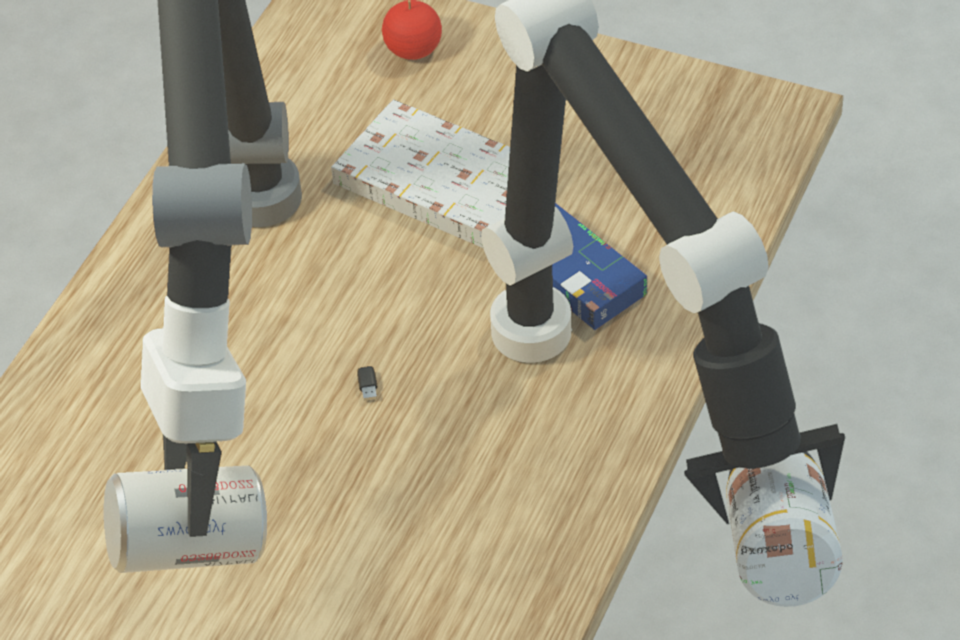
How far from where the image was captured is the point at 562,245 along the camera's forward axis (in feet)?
6.927

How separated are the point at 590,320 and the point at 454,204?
0.187 m

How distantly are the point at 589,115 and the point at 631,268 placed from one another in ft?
1.339

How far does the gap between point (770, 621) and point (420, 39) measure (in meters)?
1.036

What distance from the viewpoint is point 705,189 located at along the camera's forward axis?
2330 millimetres

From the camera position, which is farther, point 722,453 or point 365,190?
point 365,190

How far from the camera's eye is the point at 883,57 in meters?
3.781

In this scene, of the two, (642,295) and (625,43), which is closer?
(642,295)

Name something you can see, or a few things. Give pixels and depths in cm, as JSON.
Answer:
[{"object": "jar", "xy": [784, 531], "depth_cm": 183.9}, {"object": "box", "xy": [428, 171], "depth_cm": 233.0}]

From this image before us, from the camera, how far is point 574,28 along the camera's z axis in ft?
6.102

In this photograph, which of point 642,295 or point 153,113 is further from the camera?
point 153,113

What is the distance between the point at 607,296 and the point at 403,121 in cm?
30.8

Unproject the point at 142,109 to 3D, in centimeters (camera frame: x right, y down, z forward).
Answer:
(-52.7, -32.9, 378.3)

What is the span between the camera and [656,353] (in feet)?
7.207

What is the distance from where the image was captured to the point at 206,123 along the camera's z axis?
1.725 m

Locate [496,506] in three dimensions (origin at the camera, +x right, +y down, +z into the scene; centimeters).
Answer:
(1.4, 16.1, 209.1)

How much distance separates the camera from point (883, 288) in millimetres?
3464

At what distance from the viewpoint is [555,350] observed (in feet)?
7.185
